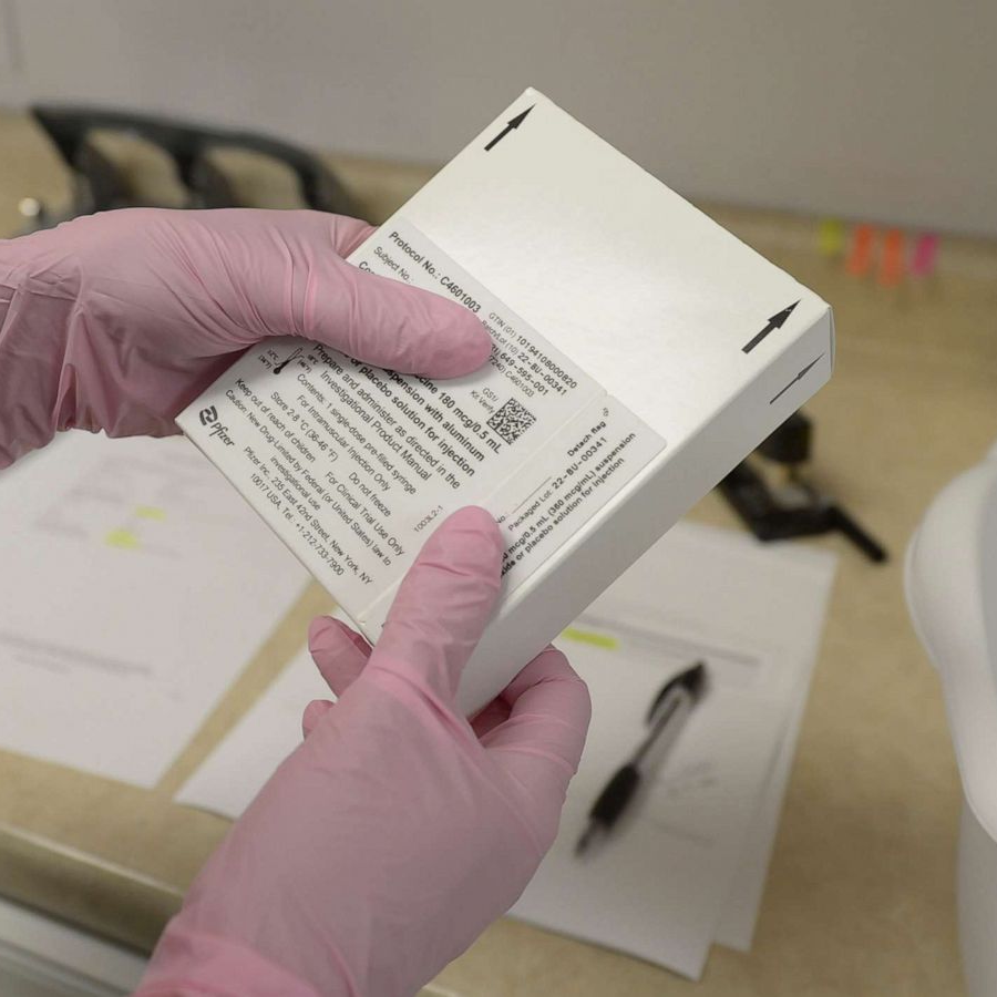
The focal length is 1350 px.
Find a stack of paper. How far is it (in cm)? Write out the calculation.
Location: (690, 790)
Edges: (185, 801), (807, 694)
Size in the image = sqrt((807 - 185)^2 + (801 - 694)^2) = 631 px
Actual size ≈ 25.0 cm
Distance = focal length * actual size / size in the image = 1350 * 25.0 / 631 = 53.5 cm
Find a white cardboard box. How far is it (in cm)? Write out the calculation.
Location: (548, 400)
Edges: (271, 527), (756, 256)
Size in the image = sqrt((756 - 271)^2 + (527 - 256)^2) = 556 px
Actual size ≈ 16.9 cm
Distance = focal length * actual size / size in the image = 1350 * 16.9 / 556 = 41.0 cm
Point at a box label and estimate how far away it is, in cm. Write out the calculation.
Location: (419, 439)
Edges: (198, 442), (656, 435)
Size in the image = sqrt((656 - 198)^2 + (442 - 435)^2) = 458 px
Actual size ≈ 13.9 cm
Distance = focal length * actual size / size in the image = 1350 * 13.9 / 458 = 41.0 cm
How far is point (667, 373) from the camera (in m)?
0.394
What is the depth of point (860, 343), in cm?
75.2
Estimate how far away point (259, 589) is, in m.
0.623
